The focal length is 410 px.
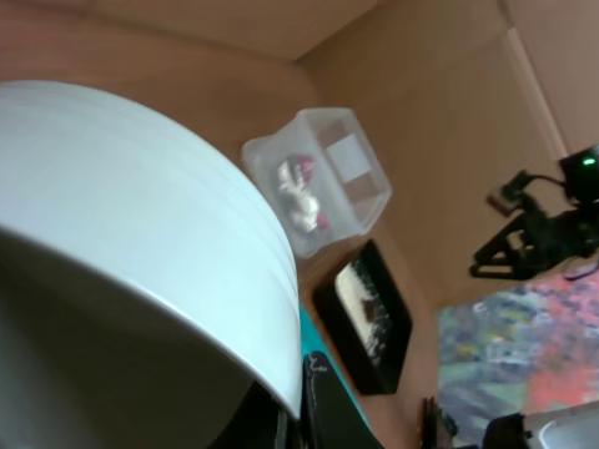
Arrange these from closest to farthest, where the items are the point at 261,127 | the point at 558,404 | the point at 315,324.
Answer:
the point at 315,324
the point at 261,127
the point at 558,404

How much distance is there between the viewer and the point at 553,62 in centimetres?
89.3

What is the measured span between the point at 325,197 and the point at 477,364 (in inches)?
35.01

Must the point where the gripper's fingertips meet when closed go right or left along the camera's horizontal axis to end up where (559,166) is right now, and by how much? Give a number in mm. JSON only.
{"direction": "right", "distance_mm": 343}

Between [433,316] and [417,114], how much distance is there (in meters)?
0.544

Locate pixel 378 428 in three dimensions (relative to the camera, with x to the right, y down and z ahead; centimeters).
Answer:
(11.1, 28.6, 56.5)

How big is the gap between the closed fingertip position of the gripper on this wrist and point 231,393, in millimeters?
44

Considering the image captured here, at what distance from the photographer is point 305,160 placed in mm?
529

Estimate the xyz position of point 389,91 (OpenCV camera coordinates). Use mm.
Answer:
(228, -334, 1019)

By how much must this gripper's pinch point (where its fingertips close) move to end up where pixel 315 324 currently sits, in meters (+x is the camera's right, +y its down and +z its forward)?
(0.022, 0.099, 0.443)

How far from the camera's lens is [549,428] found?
544 mm

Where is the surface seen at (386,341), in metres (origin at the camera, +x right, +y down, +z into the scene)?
(0.155, 0.209, 0.726)

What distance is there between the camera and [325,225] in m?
0.580

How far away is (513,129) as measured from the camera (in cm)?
95.8

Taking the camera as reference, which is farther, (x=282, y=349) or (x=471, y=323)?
(x=471, y=323)

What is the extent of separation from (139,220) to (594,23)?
43.49 inches

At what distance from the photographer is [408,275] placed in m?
1.090

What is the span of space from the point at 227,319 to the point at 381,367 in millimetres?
647

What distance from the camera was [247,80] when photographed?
0.698 meters

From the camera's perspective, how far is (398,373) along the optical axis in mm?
632

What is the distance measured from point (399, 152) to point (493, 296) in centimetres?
47.2

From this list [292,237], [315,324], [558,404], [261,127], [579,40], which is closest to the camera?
[315,324]

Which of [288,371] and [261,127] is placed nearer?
[288,371]

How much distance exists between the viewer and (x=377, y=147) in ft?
3.521

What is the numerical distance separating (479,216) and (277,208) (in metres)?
0.679

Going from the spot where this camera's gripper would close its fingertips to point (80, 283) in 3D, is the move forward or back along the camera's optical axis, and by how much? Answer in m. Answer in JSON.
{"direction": "forward", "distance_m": 0.036}

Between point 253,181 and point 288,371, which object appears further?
point 253,181
